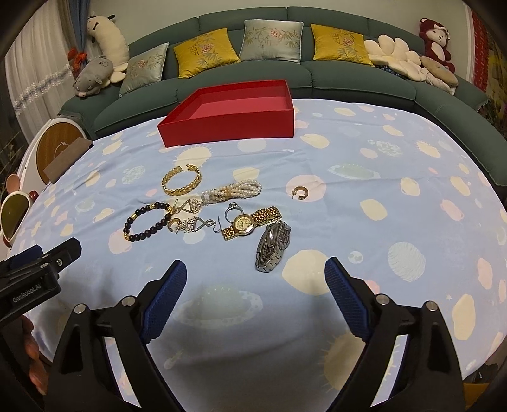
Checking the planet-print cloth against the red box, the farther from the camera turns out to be the red box.
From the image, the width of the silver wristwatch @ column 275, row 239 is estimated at 0.023 meters.
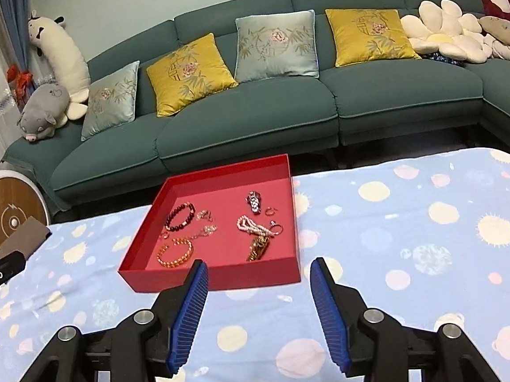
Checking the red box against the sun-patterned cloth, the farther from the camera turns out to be the red box.
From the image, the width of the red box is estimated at 0.249 meters.
